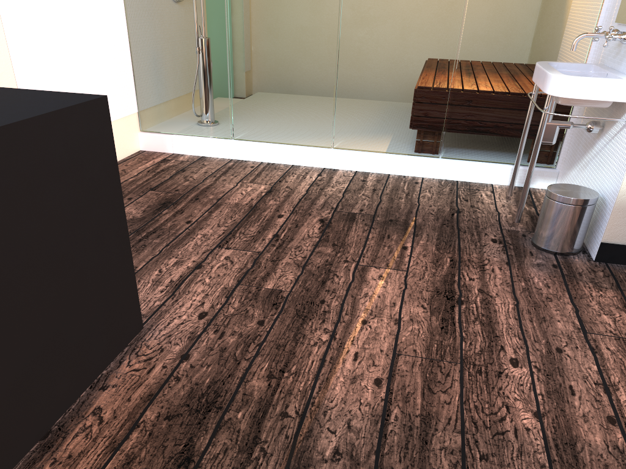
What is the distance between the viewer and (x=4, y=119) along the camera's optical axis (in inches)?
45.4

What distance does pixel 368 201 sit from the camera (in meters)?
3.01

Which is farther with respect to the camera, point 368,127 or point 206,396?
point 368,127

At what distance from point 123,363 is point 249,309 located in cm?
48

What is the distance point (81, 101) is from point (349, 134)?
228 cm

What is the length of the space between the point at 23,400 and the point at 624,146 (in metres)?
2.36

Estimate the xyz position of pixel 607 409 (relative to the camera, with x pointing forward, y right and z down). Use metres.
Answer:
(1.56, 0.85, 0.44)

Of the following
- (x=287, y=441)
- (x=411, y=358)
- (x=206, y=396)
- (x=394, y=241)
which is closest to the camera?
(x=287, y=441)

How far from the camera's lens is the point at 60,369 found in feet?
4.66

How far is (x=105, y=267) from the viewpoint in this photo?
1549mm

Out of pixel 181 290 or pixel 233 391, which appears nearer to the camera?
pixel 233 391

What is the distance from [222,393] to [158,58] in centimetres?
266

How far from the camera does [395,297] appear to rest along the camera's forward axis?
207 centimetres

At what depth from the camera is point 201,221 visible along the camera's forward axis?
2.67 metres

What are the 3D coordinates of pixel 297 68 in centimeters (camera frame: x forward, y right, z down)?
(334, -10, -116)

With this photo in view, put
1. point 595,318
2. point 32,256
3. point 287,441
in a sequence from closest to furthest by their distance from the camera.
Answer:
point 32,256
point 287,441
point 595,318

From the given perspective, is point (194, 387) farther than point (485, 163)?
No

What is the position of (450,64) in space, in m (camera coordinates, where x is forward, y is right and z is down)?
(3.13, 0.80, -1.11)

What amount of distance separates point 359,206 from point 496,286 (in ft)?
3.21

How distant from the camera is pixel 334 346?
1782 millimetres

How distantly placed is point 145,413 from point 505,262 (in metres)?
1.63

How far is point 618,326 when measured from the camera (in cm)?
194

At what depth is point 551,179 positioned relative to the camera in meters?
3.28
